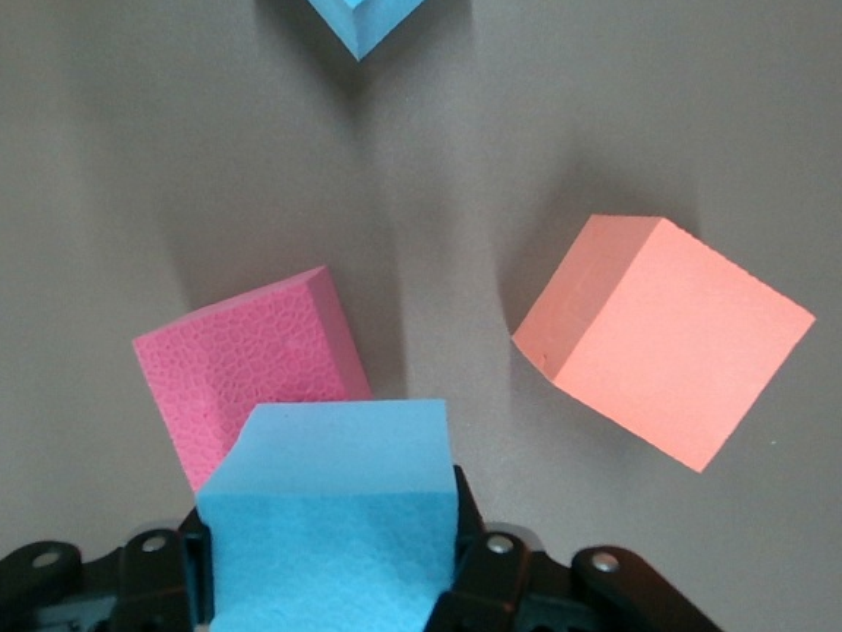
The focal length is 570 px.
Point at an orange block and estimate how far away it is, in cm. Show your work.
Pixel: (648, 325)
Edge pixels: (558, 268), (756, 396)
Size in pixels = √((756 - 558)² + (396 - 268)²) = 236 px
True size ≈ 8.0 cm
Distance from the camera = focal length × true size / size in pixels = 570 × 8.0 / 236 = 19.3 cm
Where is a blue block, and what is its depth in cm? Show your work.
Pixel: (331, 505)
Edge pixels: (205, 522), (456, 522)
Size in pixels = 456 - 205 = 251 px
True size ≈ 5.5 cm
Distance from the camera = focal length × true size / size in pixels = 570 × 5.5 / 251 = 12.5 cm
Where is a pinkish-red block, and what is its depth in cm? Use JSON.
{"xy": [268, 344], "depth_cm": 17.9}
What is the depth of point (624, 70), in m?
0.223
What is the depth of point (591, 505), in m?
0.250
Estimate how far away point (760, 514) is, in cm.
25.0
